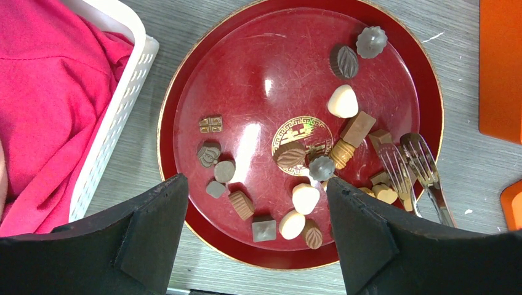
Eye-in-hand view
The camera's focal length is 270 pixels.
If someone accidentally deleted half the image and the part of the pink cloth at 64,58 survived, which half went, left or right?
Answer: right
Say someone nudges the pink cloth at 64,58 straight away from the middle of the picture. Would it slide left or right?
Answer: left
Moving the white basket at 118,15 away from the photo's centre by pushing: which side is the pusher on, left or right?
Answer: right
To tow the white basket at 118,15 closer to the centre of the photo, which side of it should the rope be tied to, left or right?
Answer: right
